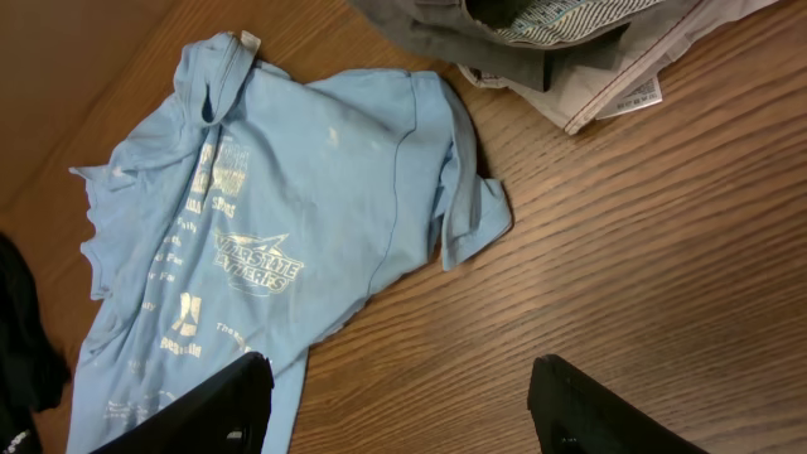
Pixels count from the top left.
**Question:** With 0.2 m more along my pointing direction, would I still be short of the light blue T-shirt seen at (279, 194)? Answer yes or no.
**Answer:** yes

**Question:** Before grasping the light blue T-shirt, should you move the gripper right? Answer yes or no.
**Answer:** no

